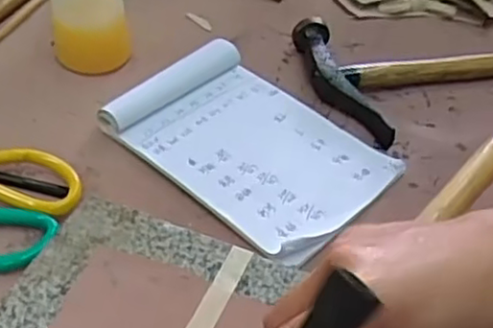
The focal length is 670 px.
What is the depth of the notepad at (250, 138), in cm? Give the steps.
Endpoints: (154, 74), (350, 221)
Real size ≈ 19.1 cm
Size in pixels = sqrt((350 - 154)^2 + (221 - 74)^2) = 245 px
Distance = focal length * real size / size in pixels = 670 * 19.1 / 245 = 52.2 cm
